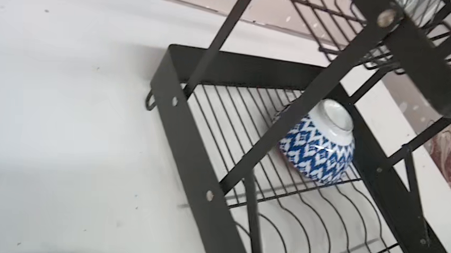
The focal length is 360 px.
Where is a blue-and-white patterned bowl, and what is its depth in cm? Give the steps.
Position in the image: (316, 145)
Edge pixels: (298, 170), (351, 118)
Size in the image = √((351 − 298)² + (170 − 118)²) = 74 px
Actual size ≈ 9.2 cm
Depth = focal length × actual size ÷ size in the image = 360 × 9.2 ÷ 74 = 44.8 cm
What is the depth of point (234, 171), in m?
0.280
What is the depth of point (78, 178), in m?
0.306
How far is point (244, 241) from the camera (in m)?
0.343
